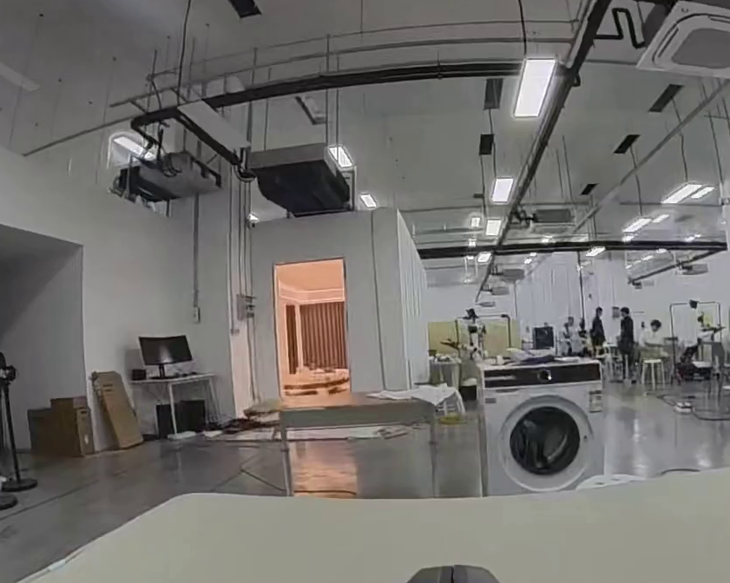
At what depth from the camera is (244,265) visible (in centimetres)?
746.9

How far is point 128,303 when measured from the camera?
5.952 metres

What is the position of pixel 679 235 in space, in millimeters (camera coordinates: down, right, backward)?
(-1274, 6050, -8264)

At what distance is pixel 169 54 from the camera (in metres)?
6.498

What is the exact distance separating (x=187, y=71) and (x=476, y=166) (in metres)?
5.498

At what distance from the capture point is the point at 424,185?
938.3 centimetres

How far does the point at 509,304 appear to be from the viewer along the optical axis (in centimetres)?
837.5

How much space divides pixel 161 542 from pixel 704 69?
4918mm

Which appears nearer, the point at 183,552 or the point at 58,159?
the point at 183,552

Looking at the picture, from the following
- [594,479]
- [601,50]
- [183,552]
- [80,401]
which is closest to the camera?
[183,552]

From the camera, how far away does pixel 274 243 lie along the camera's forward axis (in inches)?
303.65

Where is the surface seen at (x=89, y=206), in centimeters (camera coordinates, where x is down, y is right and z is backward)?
(-109.5, -332.7, -539.2)

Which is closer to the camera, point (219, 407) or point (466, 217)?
point (219, 407)

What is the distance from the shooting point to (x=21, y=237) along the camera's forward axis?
4530mm

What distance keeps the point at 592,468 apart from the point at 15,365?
20.698 feet

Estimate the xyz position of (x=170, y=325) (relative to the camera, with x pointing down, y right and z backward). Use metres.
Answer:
(0.427, -2.802, -6.778)

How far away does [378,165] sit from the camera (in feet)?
31.064

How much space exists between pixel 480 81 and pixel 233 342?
5722mm

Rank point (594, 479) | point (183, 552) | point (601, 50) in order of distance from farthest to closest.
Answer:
1. point (601, 50)
2. point (594, 479)
3. point (183, 552)

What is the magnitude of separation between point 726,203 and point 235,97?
7.198 metres

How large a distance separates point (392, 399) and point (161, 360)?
14.920 ft

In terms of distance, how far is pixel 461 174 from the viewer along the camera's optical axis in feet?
30.411

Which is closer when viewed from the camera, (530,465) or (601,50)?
(530,465)
